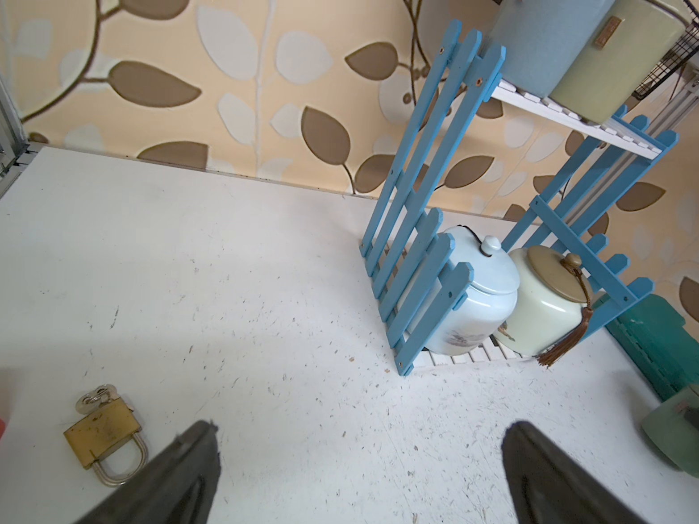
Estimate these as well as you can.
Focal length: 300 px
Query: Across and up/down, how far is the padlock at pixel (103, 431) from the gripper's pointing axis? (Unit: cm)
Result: Left by 19.5 centimetres; down by 11.6 centimetres.
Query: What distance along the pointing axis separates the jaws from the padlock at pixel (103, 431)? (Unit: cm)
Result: Roughly 8.5 centimetres.
